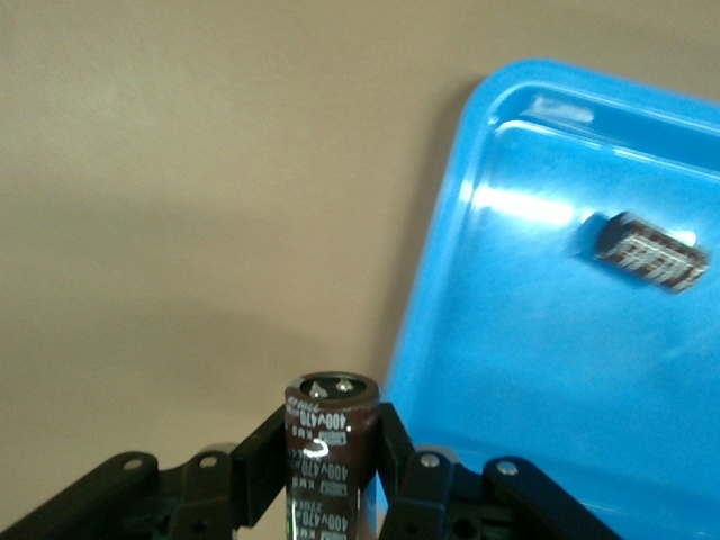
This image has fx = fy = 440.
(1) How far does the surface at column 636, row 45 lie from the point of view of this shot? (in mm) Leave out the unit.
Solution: 243
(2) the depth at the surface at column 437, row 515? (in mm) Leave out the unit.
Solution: 89
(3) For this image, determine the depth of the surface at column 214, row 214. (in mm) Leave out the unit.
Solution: 257
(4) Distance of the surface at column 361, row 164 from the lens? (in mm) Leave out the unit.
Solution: 253
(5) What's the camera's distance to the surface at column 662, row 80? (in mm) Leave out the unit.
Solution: 246
